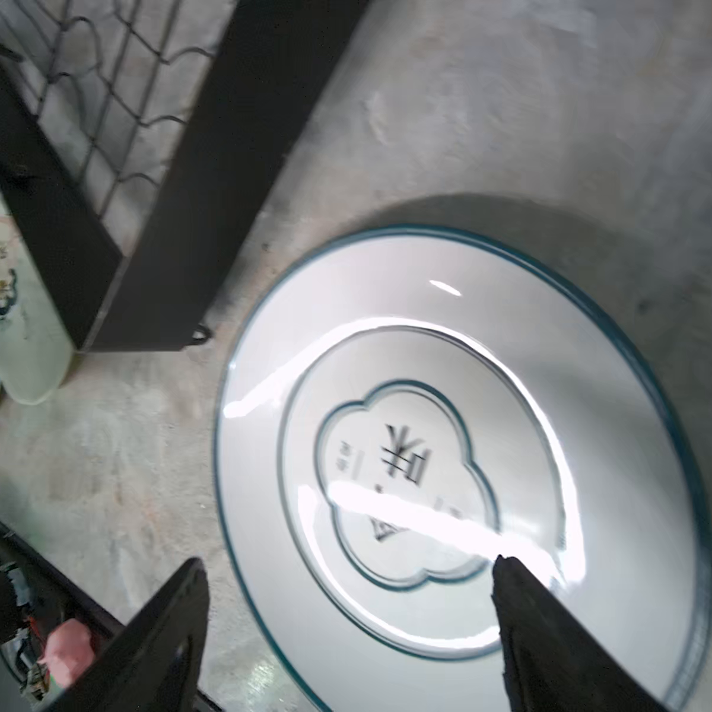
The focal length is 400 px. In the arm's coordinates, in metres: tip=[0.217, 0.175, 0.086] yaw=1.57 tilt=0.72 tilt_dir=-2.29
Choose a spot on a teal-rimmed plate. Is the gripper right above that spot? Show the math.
Teal-rimmed plate: pixel (457, 456)
Where the gripper would land: (455, 477)
Error right in the picture ≈ 0.001 m
Error up in the picture ≈ 0.009 m
Picture right, in the arm's axes = (cos(yaw), sin(yaw)) = (cos(1.57), sin(1.57)) = (0.001, 1.000)
Picture up, in the arm's axes = (-sin(yaw), cos(yaw)) = (-1.000, 0.001)
Move = error right · picture right + error up · picture up = 0.001 · (0.001, 1.000) + 0.009 · (-1.000, 0.001) = (-0.009, 0.001) m
Target = tip + move = (0.217, 0.175) + (-0.009, 0.001) = (0.208, 0.176) m
Length of the move = √((-0.009)² + 0.001²) = 0.009 m
Lined up (within 0.02 m)? 0.009 < 0.02, so yes
